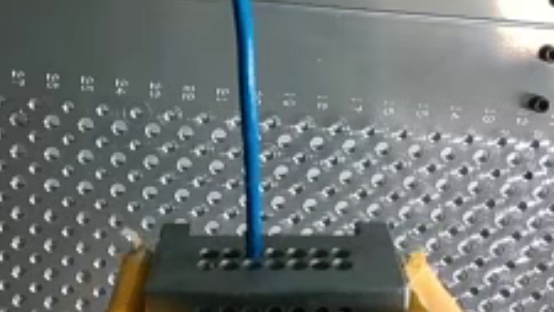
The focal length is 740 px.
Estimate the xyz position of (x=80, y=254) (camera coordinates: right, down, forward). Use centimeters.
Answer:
(-12.5, 6.3, 46.7)

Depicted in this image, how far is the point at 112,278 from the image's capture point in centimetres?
47.4

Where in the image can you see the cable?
(242, 70)

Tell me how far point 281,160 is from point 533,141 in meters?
0.152

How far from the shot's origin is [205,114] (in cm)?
44.3

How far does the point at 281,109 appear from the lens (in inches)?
17.45

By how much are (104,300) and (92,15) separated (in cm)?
18.2

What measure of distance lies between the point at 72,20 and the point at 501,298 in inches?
12.51

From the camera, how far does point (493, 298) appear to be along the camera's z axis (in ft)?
1.580

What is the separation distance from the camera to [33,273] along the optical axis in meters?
0.469

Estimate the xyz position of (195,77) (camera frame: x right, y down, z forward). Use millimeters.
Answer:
(-48, -46, 437)

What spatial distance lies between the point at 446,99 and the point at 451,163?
40mm

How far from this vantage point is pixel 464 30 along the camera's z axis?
1.419 ft

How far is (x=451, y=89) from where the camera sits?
442 millimetres

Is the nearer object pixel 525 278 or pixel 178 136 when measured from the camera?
pixel 178 136

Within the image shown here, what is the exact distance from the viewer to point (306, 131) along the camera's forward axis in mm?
447

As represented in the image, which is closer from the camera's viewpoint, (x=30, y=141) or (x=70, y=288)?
(x=30, y=141)
